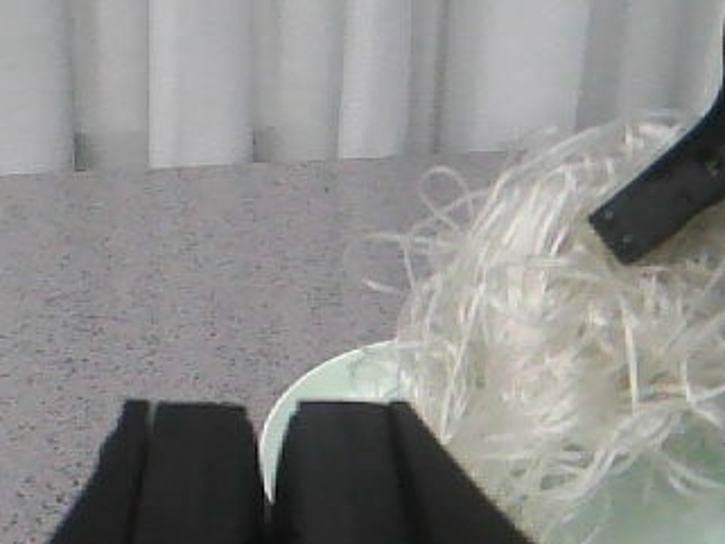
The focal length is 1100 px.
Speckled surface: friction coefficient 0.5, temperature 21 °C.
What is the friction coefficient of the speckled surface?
The friction coefficient of the speckled surface is 0.5.
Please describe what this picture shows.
The picture shows a tangled mass of thin, translucent white noodle-like strands in a pale green bowl on a speckled grey surface, with a black tool reaching in from the right, dark gripper fingers at the bottom and a pleated white curtain behind.
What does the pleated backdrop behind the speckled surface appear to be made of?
Fabric
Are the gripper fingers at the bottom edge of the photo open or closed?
Closed, or nearly so
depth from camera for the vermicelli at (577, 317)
approx. 396 mm
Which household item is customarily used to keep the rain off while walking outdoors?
An umbrella
